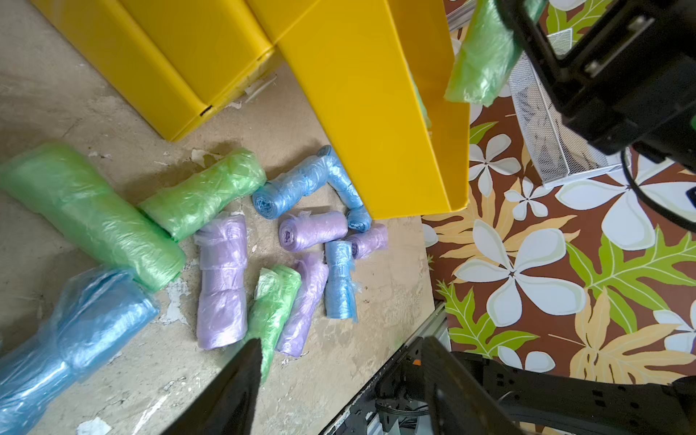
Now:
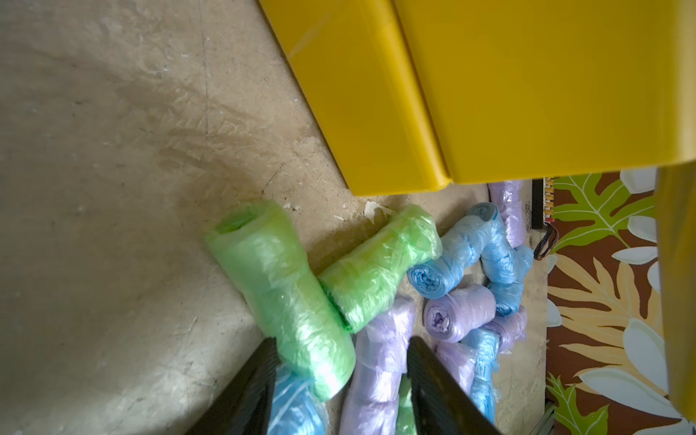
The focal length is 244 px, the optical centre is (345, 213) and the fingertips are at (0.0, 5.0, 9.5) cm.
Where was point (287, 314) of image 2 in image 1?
[89, 222]
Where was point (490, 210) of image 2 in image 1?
[326, 149]
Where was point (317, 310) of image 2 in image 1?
[124, 220]
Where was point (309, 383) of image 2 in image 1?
[129, 273]
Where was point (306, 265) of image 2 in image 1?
[107, 189]
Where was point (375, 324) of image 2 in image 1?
[202, 234]
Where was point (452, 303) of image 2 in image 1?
[295, 220]
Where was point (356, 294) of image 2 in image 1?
[169, 208]
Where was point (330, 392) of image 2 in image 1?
[158, 282]
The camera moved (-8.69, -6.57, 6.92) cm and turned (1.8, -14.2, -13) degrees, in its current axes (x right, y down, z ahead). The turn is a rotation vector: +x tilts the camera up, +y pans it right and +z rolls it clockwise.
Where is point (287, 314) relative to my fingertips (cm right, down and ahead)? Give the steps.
In image 1: (89, 222)
Lens distortion: small
With the camera's turn undone = (89, 222) rotated by (-1.8, 14.2, 13) degrees = (194, 186)
Parallax in y = 186 - 314 = -128 px
Pixels from centre = 186 - 213 = -27 px
Depth = (focal length × move down - pixels from centre × move ahead) / parallax = (244 × (-6.57) - (-27) × 6.92) / (-128) = (-1603.08 - (-186.84)) / (-128) = -1416.24 / (-128) = 11.1 cm
Right of the camera ≈ -2.6 cm
Down from the camera ≈ 4.2 cm
From the fingertips = (right, down, depth) - fingertips = (-2.6, 4.2, 11.1) - (0.0, 5.0, 9.5) = (-2.6, -0.8, 1.6) cm
Between the fingers? no
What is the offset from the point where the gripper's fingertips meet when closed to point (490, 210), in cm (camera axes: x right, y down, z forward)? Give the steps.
In image 1: (326, 149)
Lens distortion: small
With the camera's turn undone = (326, 149) rotated by (-1.8, 14.2, 13) degrees = (401, 160)
Parallax in x = 401 - 490 = -89 px
Pixels from centre = 401 - 345 = 56 px
Depth = (focal length × move right - pixels from centre × move ahead) / parallax = (244 × (-8.69) - 56 × 6.92) / (-89) = (-2120.36 - 387.52) / (-89) = -2507.88 / (-89) = 28.2 cm
Right of the camera = (x - centre x) × depth / focal length = (490 - 345) × 28.2 / 244 = 16.8 cm
Down from the camera = (y - centre y) × depth / focal length = (210 - 213) × 28.2 / 244 = -0.3 cm
From the fingertips = (right, down, depth) - fingertips = (16.8, -0.3, 28.2) - (0.0, 5.0, 9.5) = (16.8, -5.3, 18.7) cm
Between the fingers? no
